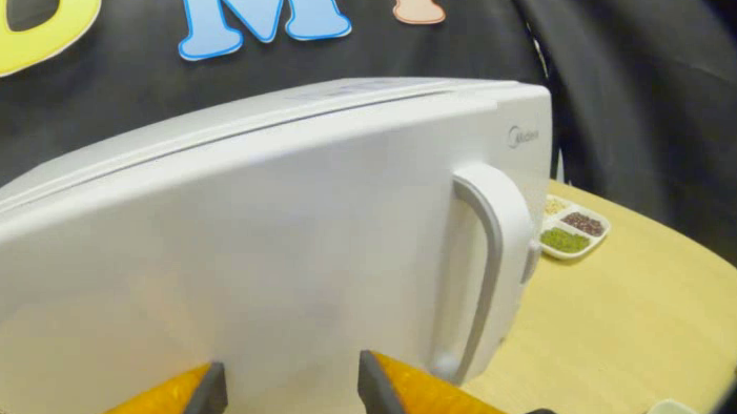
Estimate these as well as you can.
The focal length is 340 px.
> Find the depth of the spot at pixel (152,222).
102 mm.
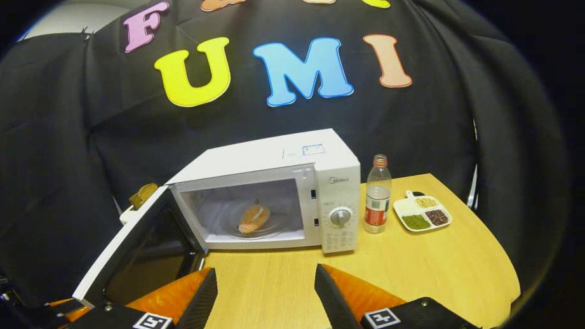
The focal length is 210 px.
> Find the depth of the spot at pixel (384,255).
392 mm.
